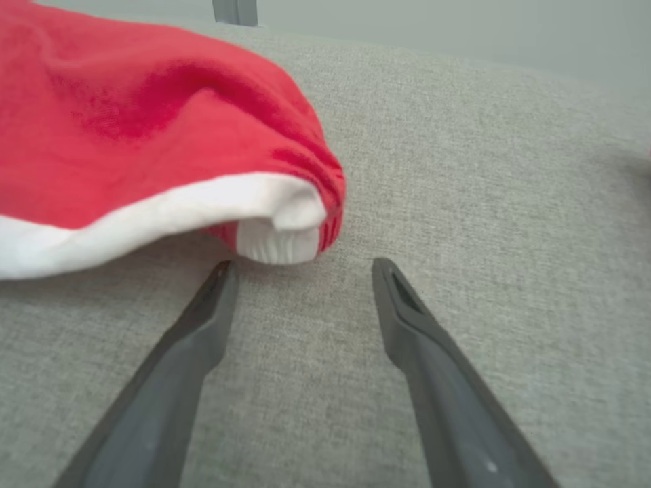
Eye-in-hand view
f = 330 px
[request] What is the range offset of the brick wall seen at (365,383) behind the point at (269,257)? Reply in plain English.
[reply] I can't tell, because I don't see any brick wall.
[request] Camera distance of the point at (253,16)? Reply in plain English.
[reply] Roughly 0.500m from the viewpoint.
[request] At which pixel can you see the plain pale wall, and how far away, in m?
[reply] (468,26), 0.463m
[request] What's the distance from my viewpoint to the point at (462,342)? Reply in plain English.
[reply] The camera is 0.105m from the point at (462,342).
